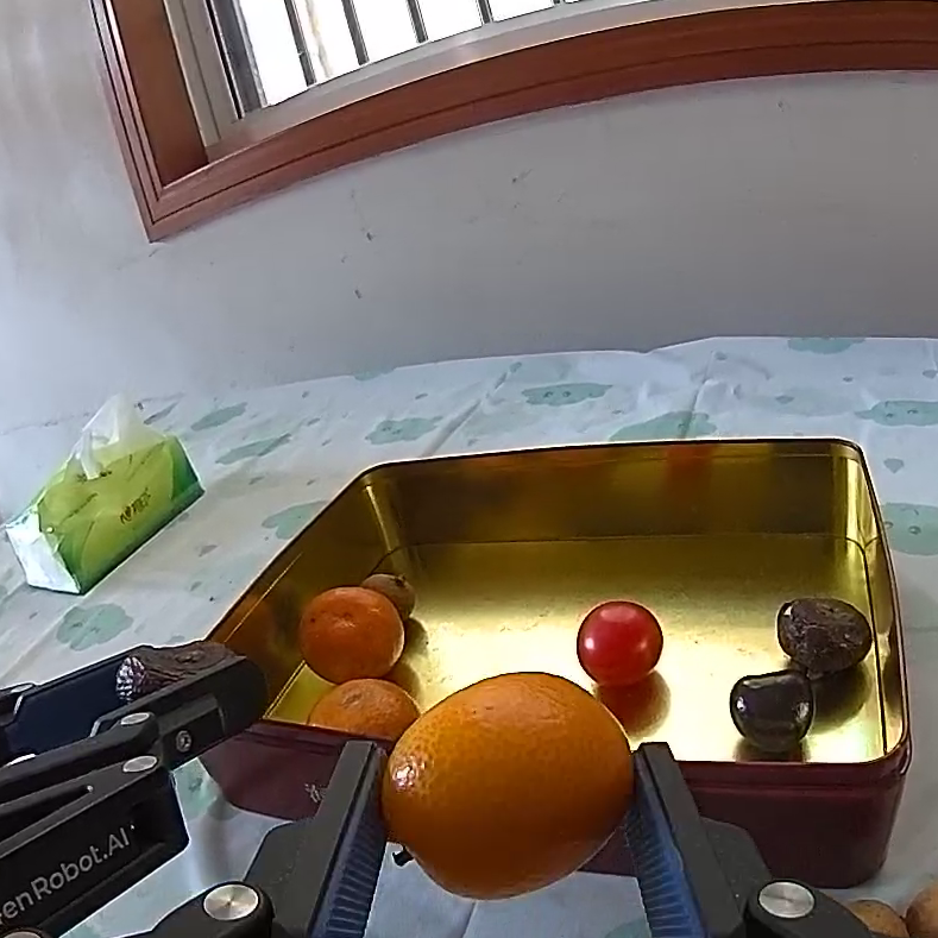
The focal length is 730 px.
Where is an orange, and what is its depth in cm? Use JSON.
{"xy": [507, 784], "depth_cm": 10.0}
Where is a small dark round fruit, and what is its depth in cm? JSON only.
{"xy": [823, 633], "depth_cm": 22.4}
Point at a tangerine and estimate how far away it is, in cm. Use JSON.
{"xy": [367, 709], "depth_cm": 23.4}
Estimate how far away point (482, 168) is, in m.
0.65
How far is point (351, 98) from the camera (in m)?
0.77
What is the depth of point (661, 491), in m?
0.32
